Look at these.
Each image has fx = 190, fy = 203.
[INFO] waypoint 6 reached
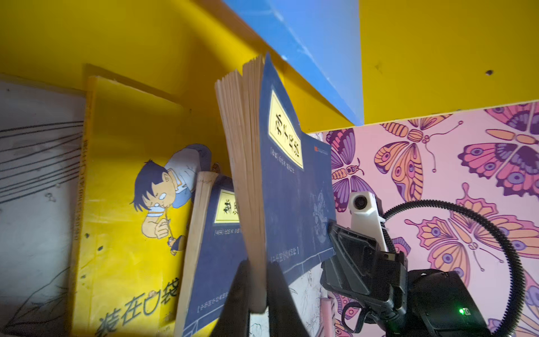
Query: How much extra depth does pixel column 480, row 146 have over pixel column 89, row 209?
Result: about 13.0 inches
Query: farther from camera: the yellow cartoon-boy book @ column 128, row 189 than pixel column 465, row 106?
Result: nope
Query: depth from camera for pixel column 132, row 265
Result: about 5.4 inches
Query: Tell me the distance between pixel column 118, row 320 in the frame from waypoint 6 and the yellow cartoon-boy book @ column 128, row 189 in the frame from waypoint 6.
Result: about 3.3 inches
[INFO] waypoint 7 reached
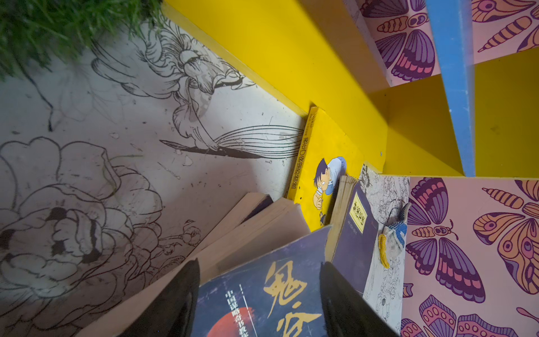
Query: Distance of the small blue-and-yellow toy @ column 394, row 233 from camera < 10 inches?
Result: nope
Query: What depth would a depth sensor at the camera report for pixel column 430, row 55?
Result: about 18.1 inches
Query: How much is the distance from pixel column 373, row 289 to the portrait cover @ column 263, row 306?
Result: about 15.1 inches
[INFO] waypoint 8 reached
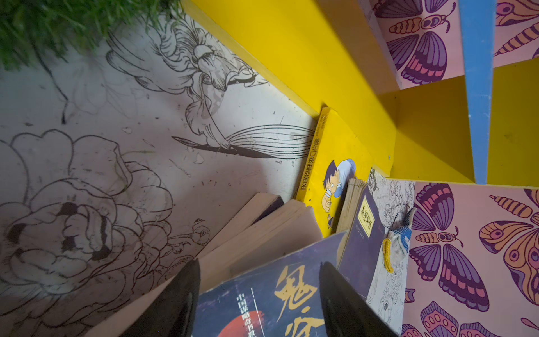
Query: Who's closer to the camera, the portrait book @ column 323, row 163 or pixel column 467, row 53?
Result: pixel column 467, row 53
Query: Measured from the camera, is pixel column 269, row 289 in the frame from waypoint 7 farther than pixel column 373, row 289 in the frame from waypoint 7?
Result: nope
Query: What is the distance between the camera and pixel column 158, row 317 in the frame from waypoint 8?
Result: about 2.4 inches
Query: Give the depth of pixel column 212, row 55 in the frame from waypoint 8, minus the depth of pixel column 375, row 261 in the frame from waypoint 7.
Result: -10.1 inches
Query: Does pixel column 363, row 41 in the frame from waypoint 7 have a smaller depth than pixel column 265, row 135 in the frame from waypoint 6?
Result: nope
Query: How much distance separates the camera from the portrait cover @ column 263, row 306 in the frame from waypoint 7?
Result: about 5.2 inches
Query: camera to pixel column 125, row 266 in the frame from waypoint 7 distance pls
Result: about 4.8 inches
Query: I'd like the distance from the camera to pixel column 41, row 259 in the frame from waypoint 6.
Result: about 4.4 inches
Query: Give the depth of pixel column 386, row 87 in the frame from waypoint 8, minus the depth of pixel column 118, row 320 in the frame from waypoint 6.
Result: 9.8 inches
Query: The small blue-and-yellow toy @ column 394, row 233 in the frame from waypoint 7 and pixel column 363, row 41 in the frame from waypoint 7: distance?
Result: about 15.6 inches
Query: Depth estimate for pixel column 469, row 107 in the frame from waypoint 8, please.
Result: about 6.1 inches
